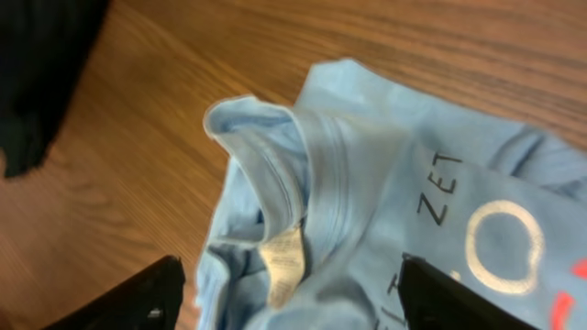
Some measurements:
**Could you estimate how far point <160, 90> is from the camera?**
26.5 cm

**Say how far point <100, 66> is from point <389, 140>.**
28.7 cm

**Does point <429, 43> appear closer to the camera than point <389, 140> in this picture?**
no

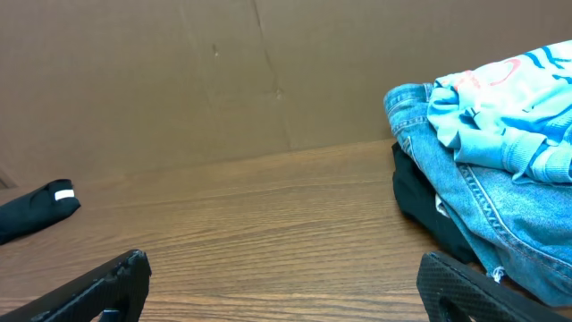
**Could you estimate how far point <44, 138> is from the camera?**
73.1 cm

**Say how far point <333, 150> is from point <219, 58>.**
29.7 cm

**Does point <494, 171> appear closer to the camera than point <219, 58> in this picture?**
yes

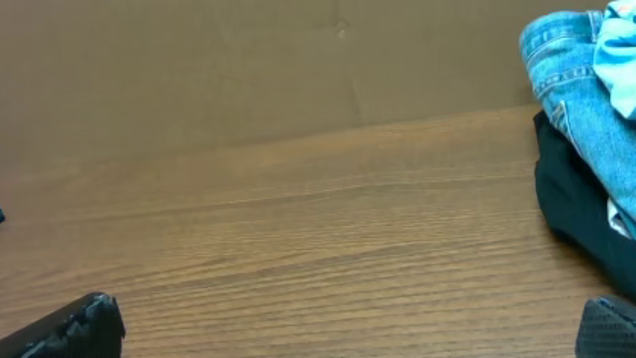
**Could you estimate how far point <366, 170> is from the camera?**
54.1 cm

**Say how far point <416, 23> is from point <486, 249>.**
29.4 cm

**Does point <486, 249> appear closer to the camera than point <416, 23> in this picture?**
yes

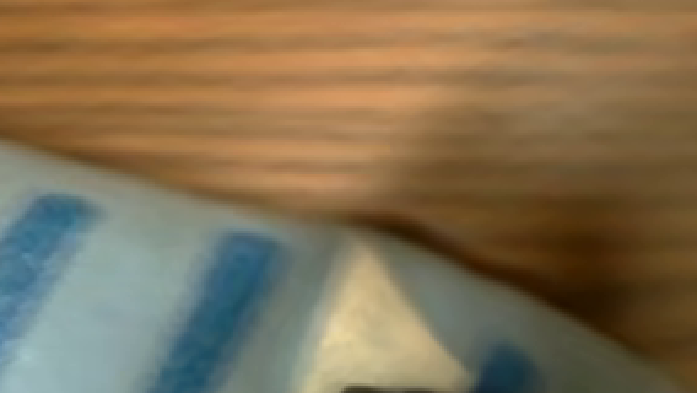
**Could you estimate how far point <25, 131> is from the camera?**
11.4 cm

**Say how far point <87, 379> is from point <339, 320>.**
3.3 cm

